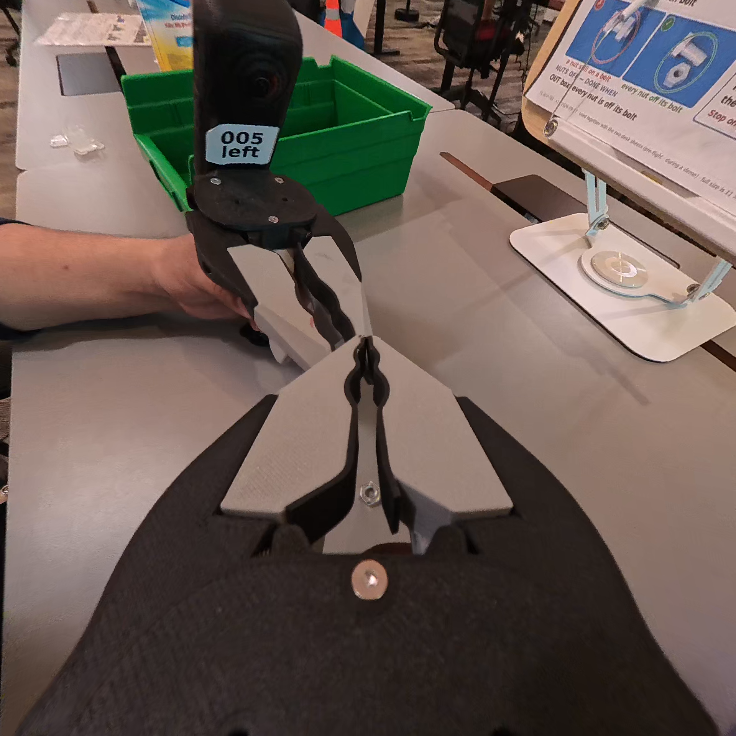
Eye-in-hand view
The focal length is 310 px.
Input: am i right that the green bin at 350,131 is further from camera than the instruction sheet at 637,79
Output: yes
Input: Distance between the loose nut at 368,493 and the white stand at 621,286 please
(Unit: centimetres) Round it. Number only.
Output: 36
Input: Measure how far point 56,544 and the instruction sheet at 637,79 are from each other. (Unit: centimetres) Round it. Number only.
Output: 52
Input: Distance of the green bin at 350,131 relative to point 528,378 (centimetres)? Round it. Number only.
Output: 30
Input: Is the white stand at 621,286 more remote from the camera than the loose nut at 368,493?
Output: yes
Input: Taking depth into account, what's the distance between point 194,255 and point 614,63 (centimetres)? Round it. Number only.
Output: 36
